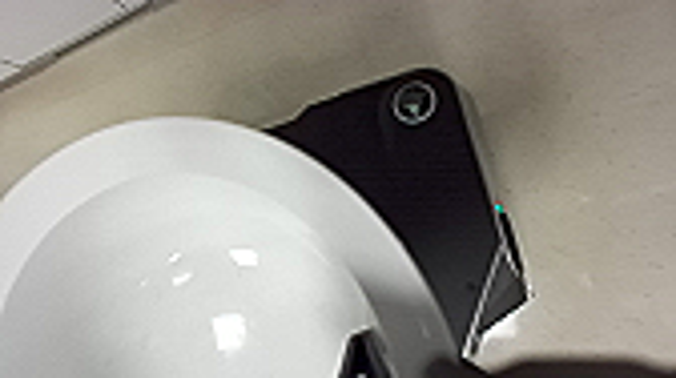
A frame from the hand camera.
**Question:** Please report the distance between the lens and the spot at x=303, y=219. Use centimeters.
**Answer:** Maybe 16.1 cm.

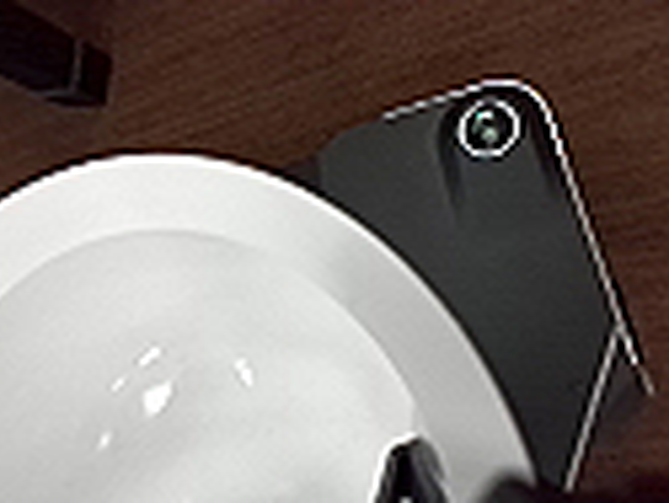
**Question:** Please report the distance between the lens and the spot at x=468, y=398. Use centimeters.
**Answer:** Maybe 12.1 cm.

